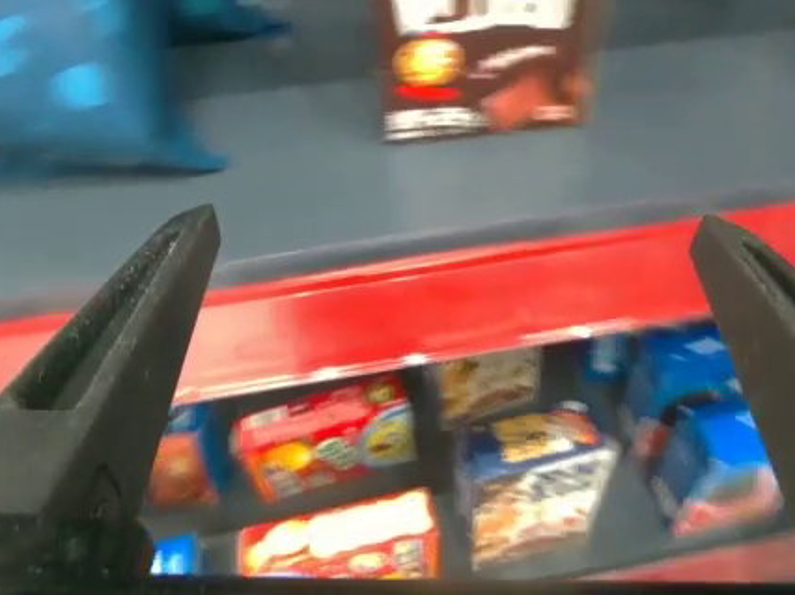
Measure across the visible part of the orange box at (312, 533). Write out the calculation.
Physical size ~ 15.8 cm
Edge pixels: (241, 533), (437, 533)
Size in pixels = 437 - 241 = 196 px
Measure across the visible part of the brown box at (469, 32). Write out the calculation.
Physical size ~ 9.4 cm
Edge pixels: (379, 32), (598, 32)
Size in pixels = 598 - 379 = 219 px
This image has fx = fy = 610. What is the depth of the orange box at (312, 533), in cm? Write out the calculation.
Distance = focal length * physical size / size in pixels = 610 * 15.8 / 196 = 49.2 cm
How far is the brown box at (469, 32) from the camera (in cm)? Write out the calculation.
Distance = focal length * physical size / size in pixels = 610 * 9.4 / 219 = 26.2 cm
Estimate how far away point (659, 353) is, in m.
0.565
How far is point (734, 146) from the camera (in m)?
0.281
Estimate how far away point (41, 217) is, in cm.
27.4
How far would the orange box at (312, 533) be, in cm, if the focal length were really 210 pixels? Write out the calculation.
Distance = focal length * physical size / size in pixels = 210 * 15.8 / 196 = 16.9 cm
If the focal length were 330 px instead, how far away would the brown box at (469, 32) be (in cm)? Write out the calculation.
Distance = focal length * physical size / size in pixels = 330 * 9.4 / 219 = 14.2 cm
